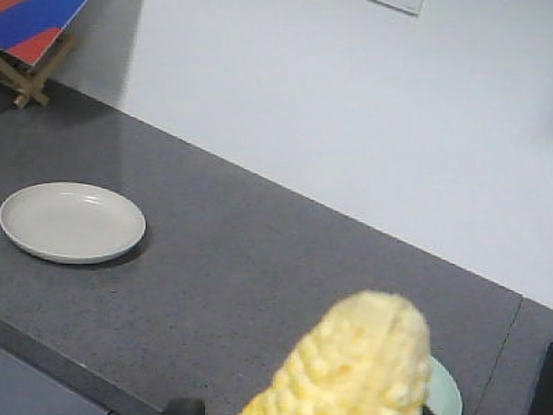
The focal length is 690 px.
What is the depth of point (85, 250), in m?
0.960
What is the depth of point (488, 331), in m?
1.051
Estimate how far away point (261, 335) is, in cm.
91.5
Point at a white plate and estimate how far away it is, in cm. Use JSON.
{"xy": [64, 222], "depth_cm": 100.5}
